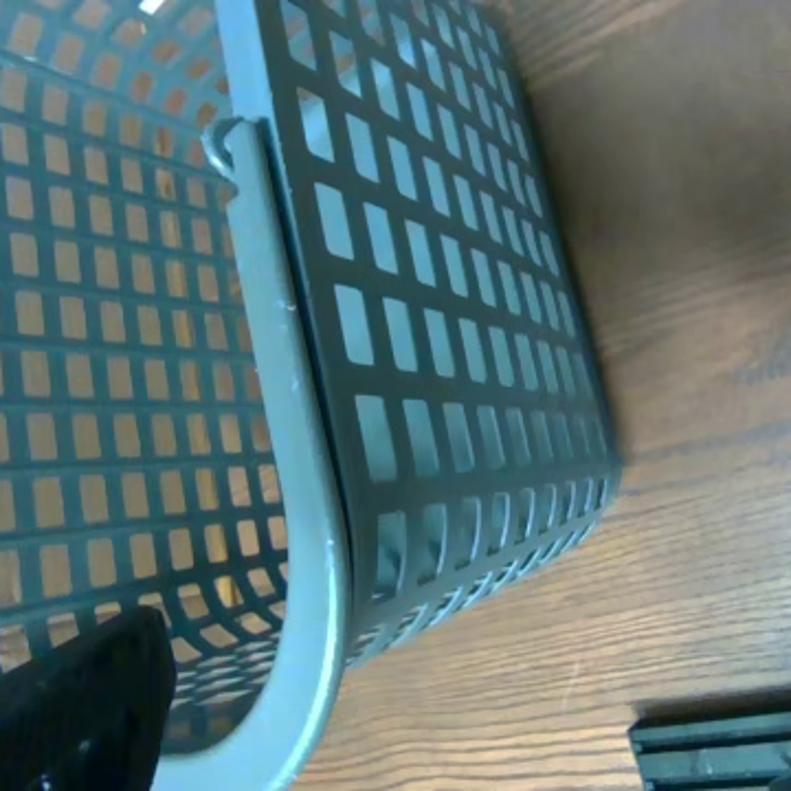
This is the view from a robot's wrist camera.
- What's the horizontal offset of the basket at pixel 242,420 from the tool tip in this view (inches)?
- 6.9 in left
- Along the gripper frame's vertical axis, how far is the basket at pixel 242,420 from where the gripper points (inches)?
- 6.1 in down
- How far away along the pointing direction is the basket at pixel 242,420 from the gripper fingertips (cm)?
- 35.2 cm
